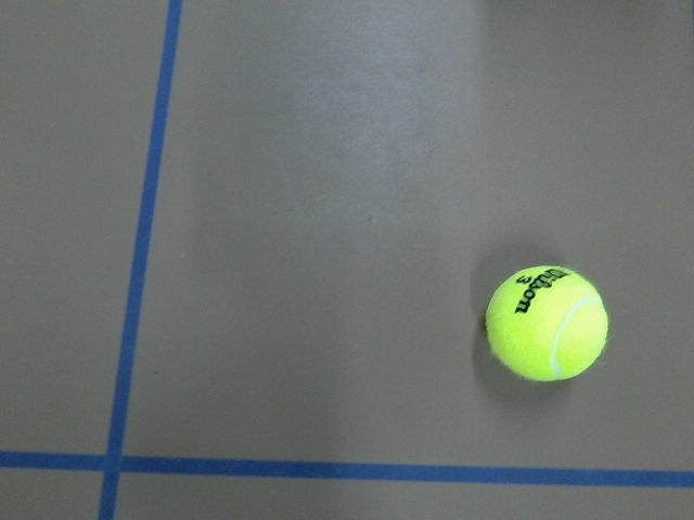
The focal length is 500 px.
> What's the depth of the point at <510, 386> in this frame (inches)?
13.1 in
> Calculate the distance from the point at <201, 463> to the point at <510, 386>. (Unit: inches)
8.1 in
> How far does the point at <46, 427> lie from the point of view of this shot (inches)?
12.7 in
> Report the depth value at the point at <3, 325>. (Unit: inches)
13.1 in
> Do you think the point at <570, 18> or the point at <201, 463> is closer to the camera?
The point at <201, 463>
